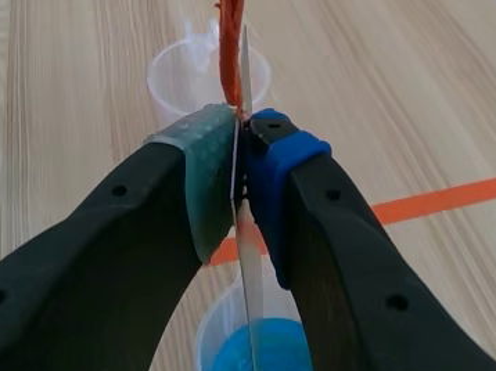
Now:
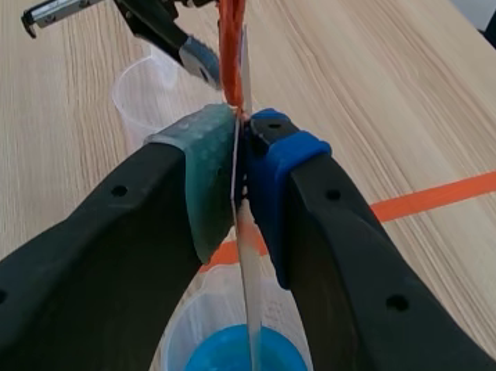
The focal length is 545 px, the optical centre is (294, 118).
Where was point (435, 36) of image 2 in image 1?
[473, 26]
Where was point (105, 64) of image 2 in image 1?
[138, 45]
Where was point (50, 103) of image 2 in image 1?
[82, 83]
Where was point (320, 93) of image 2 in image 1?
[354, 82]
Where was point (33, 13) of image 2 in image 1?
moved
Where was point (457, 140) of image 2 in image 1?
[494, 135]
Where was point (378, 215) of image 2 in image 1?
[412, 210]
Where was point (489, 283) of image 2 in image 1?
out of view
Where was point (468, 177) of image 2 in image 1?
out of view
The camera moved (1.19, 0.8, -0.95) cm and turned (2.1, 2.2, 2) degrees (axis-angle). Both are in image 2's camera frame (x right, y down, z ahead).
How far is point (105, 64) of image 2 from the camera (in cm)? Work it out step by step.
Match in image 1: (138, 45)
Lens distortion: small
Without the rotation = (138, 45) rotated by (-2.1, -2.2, -2) degrees = (114, 70)
Parallax in x = 114 − 105 = 9 px, too small to triangulate
Depth ≈ 57.3 cm
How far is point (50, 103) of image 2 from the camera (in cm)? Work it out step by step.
Match in image 1: (82, 83)
Lens distortion: small
Without the rotation = (82, 83) rotated by (-2.1, -2.2, -2) degrees = (57, 111)
Parallax in y = 111 − 103 = 8 px, too small to triangulate
Depth ≈ 52.9 cm
